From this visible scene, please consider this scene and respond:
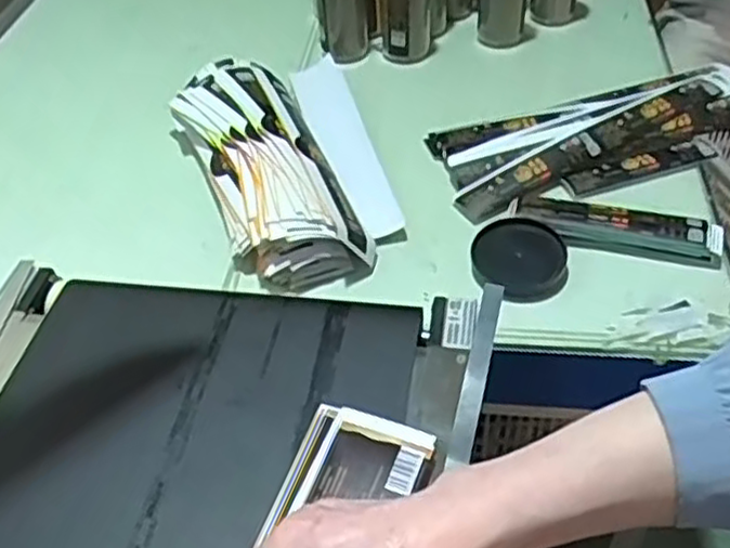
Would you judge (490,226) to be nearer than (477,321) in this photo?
No

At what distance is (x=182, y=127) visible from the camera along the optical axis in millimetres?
898

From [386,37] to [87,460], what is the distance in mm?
690

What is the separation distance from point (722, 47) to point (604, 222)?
84.3 centimetres

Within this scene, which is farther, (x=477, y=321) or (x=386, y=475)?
(x=477, y=321)

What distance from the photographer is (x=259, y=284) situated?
29.77 inches

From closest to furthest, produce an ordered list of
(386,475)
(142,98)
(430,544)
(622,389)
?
1. (430,544)
2. (386,475)
3. (622,389)
4. (142,98)

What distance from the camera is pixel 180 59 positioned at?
3.327ft

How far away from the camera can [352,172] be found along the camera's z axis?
2.717 feet

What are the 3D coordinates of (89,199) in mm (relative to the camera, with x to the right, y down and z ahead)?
(-310, -84, 871)

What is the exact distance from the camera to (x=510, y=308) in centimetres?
71.8

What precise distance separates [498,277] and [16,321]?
0.423 m

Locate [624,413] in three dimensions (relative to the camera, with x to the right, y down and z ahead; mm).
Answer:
(139, 74, 414)

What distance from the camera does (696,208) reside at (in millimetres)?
778

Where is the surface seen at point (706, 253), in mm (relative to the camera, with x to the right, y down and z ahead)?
(327, -19, 740)

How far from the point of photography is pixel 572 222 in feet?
2.512

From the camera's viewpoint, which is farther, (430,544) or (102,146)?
(102,146)

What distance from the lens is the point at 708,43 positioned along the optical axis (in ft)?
4.593

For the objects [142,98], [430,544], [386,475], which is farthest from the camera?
[142,98]

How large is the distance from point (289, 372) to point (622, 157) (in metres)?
0.494

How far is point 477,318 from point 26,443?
33.3 centimetres

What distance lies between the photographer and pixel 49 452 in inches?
20.75

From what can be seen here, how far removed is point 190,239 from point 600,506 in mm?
545
